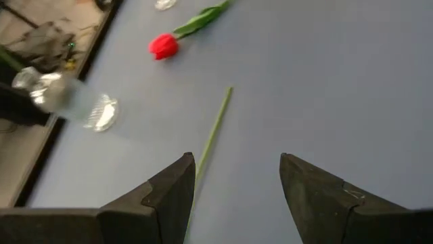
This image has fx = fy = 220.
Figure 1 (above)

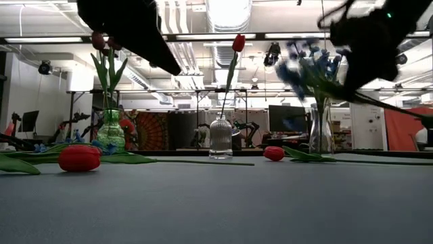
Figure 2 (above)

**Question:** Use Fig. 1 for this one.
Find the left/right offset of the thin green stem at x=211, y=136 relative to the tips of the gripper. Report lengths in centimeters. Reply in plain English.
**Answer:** The lateral offset of the thin green stem at x=211, y=136 from the gripper fingertips is 2.0 centimeters left.

